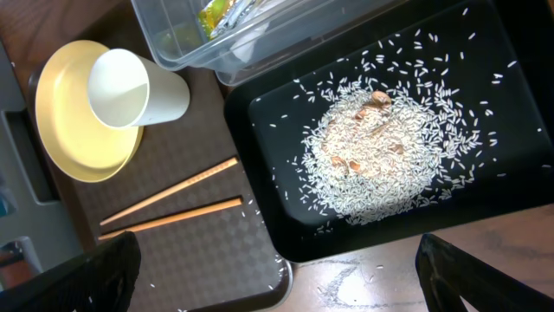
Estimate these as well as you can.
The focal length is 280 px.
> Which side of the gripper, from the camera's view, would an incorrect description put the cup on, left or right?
right
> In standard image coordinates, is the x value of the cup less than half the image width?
yes
